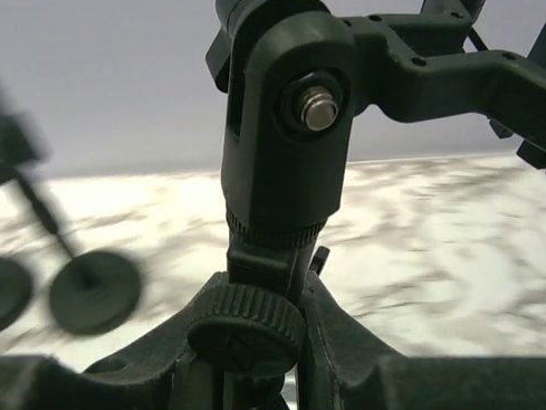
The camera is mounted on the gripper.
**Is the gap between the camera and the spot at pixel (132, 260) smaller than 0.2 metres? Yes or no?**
No.

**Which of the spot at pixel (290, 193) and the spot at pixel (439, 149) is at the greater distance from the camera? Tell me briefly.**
The spot at pixel (439, 149) is farther.

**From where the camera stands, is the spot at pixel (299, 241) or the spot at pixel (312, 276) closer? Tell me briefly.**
The spot at pixel (299, 241) is closer to the camera.

